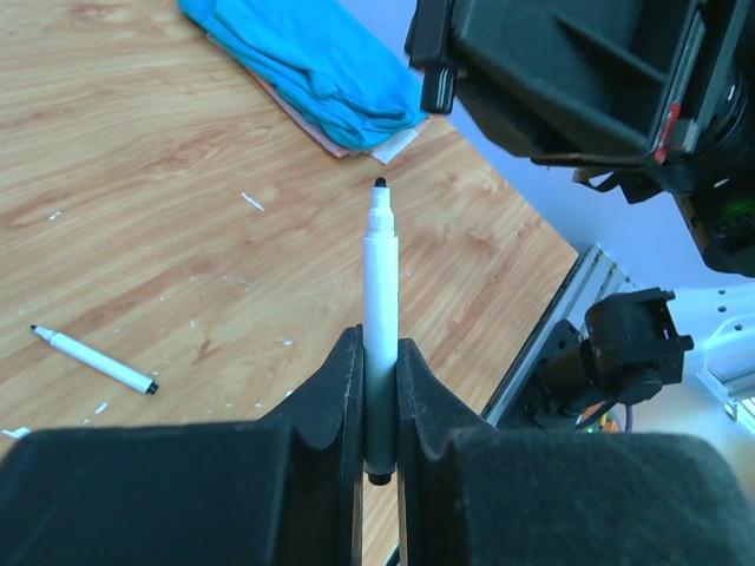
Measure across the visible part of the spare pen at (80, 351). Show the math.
Physical span ~ 8.6 cm
Opposite edges: (31, 326), (155, 390)
Span in the image = sqrt((155 - 31)**2 + (390 - 326)**2) = 140 px
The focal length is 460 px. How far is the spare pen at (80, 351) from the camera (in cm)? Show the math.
Distance from the camera = focal length * physical span / span in the image = 460 * 8.6 / 140 = 28.3 cm
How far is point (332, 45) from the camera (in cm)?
58.1
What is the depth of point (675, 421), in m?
0.589
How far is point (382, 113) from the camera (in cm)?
53.5
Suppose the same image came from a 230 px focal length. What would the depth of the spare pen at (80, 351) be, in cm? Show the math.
Distance from the camera = focal length * physical span / span in the image = 230 * 8.6 / 140 = 14.1 cm
